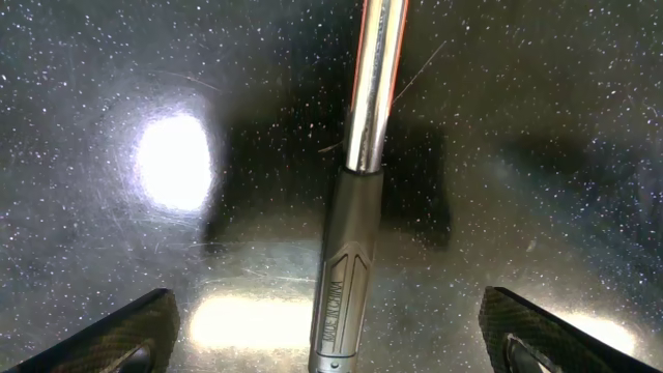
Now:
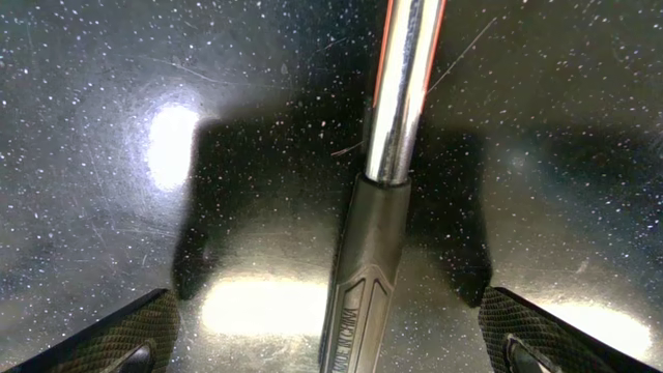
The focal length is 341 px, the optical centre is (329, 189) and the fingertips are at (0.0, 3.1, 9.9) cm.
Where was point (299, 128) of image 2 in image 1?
[292, 130]
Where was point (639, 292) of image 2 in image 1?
[580, 267]
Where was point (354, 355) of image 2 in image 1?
[341, 325]
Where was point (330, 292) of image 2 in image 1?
[319, 273]
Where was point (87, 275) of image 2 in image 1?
[105, 261]
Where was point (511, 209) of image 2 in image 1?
[469, 196]
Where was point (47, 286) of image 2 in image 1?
[68, 272]
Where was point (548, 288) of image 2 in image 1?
[504, 265]
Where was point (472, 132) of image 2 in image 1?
[433, 131]
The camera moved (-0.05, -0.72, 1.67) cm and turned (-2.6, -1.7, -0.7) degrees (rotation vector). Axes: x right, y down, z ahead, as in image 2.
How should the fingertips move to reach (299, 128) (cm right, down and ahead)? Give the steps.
Same point in image 1: (292, 130)
Lens distortion: small
With the camera's turn undone = (292, 130) rotated by (2.6, 1.7, 0.7) degrees = (303, 114)
Parallax in y = 114 − 128 = -14 px
Pixels from centre = 114 − 189 = -75 px
Depth = (focal length × move down − pixels from centre × move ahead) / parallax = (341 × (-0.72) − (-75) × 1.67) / (-14) = (-245.52 − (-125.25)) / (-14) = -120.27 / (-14) = 8.6 cm
Right of the camera = (x − centre x) × depth / focal length = (299 − 329) × 8.6 / 341 = -0.8 cm
Down from the camera = (y − centre y) × depth / focal length = (128 − 189) × 8.6 / 341 = -1.5 cm
From the fingertips = (right, down, depth) − fingertips = (-0.8, -1.5, 8.6) − (0.0, 3.1, 9.9) = (-0.8, -4.6, -1.3) cm
If I closed now, would that point be between the fingertips? no
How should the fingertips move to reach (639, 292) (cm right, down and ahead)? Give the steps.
Same point in image 1: (580, 267)
Lens distortion: small
With the camera's turn undone = (580, 267) rotated by (2.6, 1.7, 0.7) degrees = (593, 256)
Parallax in x = 593 − 639 = -46 px
Pixels from centre = 593 − 329 = 264 px
Depth = (focal length × move right − pixels from centre × move ahead) / parallax = (341 × (-0.05) − 264 × 1.67) / (-46) = (-17.05 − 440.88) / (-46) = -457.93 / (-46) = 10.0 cm
Right of the camera = (x − centre x) × depth / focal length = (639 − 329) × 10.0 / 341 = 9.1 cm
Down from the camera = (y − centre y) × depth / focal length = (292 − 189) × 10.0 / 341 = 3.0 cm
From the fingertips = (right, down, depth) − fingertips = (9.1, 3.0, 10.0) − (0.0, 3.1, 9.9) = (9.1, -0.1, 0.1) cm
If I closed now, would that point be between the fingertips? no
